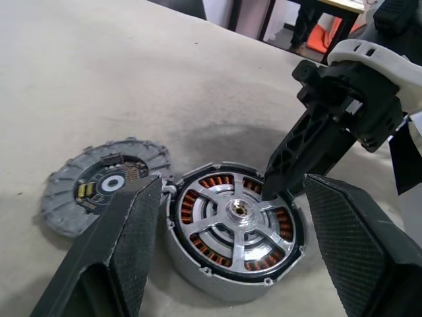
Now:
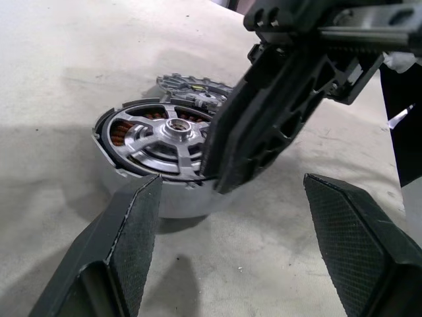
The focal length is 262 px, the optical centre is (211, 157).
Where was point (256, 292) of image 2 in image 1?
out of view
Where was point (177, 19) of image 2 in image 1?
[188, 47]
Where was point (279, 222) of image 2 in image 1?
hidden
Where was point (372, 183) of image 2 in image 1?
hidden
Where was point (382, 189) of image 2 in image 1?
hidden
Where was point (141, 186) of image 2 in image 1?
on the gripper
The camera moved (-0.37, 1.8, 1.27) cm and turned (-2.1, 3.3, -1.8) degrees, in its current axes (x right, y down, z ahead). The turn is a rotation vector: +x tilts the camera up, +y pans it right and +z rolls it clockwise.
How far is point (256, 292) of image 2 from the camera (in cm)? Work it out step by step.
Same point in image 1: out of view, so can't triangulate
Depth by eye ≈ 12.3 cm
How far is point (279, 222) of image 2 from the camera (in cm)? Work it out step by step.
Same point in image 1: hidden, so can't triangulate
Depth by eye ≈ 15.9 cm
